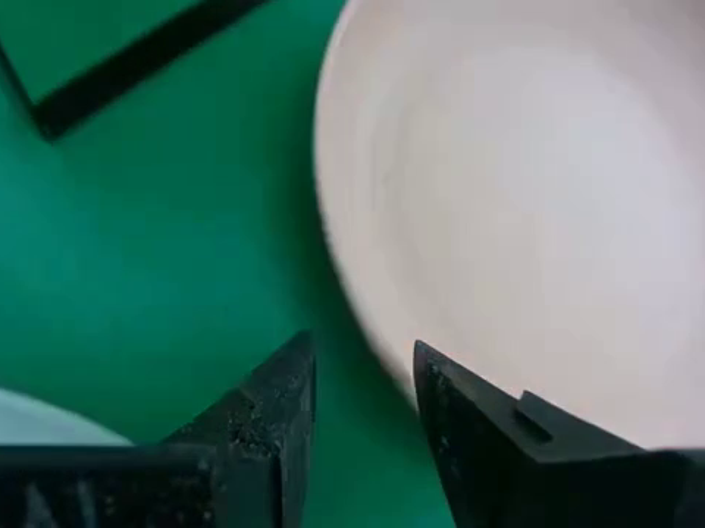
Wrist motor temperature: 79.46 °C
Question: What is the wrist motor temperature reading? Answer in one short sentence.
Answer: The wrist motor temperature is 79.46 °C.

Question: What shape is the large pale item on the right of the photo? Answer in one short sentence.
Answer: It looks round, though part of it is cut off.

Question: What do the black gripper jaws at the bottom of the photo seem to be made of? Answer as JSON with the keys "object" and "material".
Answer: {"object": "gripper jaws", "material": "plastic"}

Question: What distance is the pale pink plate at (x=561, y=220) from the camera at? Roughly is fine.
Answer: 7 in

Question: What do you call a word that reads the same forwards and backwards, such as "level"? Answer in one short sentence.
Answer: It is called a palindrome.

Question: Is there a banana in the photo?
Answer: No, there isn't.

